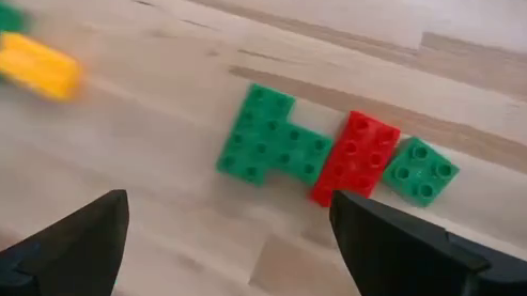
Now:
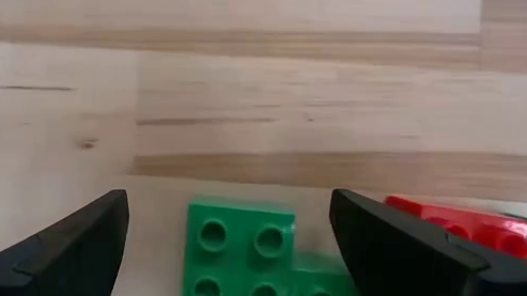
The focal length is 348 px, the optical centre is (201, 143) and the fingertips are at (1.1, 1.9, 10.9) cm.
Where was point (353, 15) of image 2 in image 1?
[354, 26]
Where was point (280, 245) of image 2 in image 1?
[284, 105]
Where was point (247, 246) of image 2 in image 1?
[271, 102]
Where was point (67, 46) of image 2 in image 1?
[218, 9]
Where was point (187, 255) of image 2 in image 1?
[245, 100]
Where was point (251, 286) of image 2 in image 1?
[267, 119]
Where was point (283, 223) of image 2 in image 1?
[288, 98]
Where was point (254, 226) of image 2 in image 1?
[276, 96]
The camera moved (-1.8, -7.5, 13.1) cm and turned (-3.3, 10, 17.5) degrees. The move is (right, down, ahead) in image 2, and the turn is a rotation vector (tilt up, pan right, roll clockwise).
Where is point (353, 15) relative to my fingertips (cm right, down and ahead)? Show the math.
In image 1: (354, 26)
Lens distortion: small
Without the rotation = (354, 26) rotated by (3.3, -10, -17.5) degrees = (247, -21)
Disparity in x = 247 - 353 = -106 px
Pixels from centre = 247 - 201 = 46 px
Depth = (focal length * move right - pixels from centre * move ahead) / disparity = (348 * (-1.8) - 46 * 13.1) / (-106) = (-626.4 - 602.6) / (-106) = -1229 / (-106) = 11.6 cm
Right of the camera = (x - centre x) * depth / focal length = (353 - 201) * 11.6 / 348 = 5.1 cm
Down from the camera = (y - centre y) * depth / focal length = (15 - 143) * 11.6 / 348 = -4.3 cm
Offset = (right, down, depth) - fingertips = (5.1, -4.3, 11.6) - (1.1, 1.9, 10.9) = (4.0, -6.2, 0.7) cm
If I closed now, would that point be between the fingertips? no
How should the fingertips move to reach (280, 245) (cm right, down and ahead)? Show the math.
In image 1: (284, 105)
Lens distortion: small
Without the rotation = (284, 105) rotated by (3.3, -10, -17.5) degrees = (205, 72)
Disparity in y = 72 - 245 = -173 px
Pixels from centre = 72 - 143 = -71 px
Depth = (focal length * move down - pixels from centre * move ahead) / disparity = (348 * (-7.5) - (-71) * 13.1) / (-173) = (-2610 - (-930.1)) / (-173) = -1679.9 / (-173) = 9.7 cm
Right of the camera = (x - centre x) * depth / focal length = (280 - 201) * 9.7 / 348 = 2.2 cm
Down from the camera = (y - centre y) * depth / focal length = (245 - 143) * 9.7 / 348 = 2.8 cm
Offset = (right, down, depth) - fingertips = (2.2, 2.8, 9.7) - (1.1, 1.9, 10.9) = (1.1, 0.9, -1.2) cm
If I closed now, would that point be between the fingertips? yes
